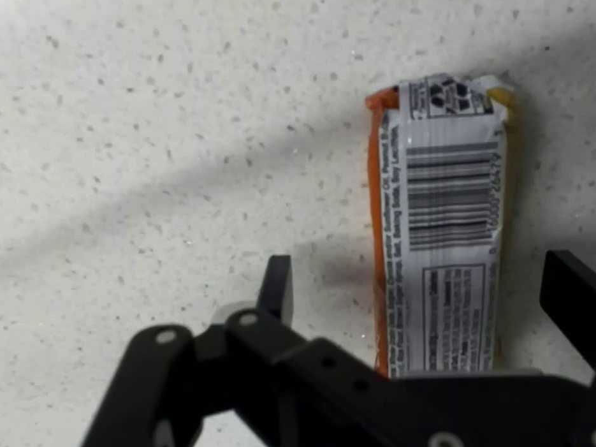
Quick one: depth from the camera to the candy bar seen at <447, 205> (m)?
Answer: around 0.131 m
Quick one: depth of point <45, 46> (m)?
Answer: around 0.155 m
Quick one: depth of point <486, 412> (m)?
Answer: around 0.083 m
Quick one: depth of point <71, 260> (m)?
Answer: around 0.191 m
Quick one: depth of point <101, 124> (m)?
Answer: around 0.164 m
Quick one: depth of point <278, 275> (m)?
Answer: around 0.144 m
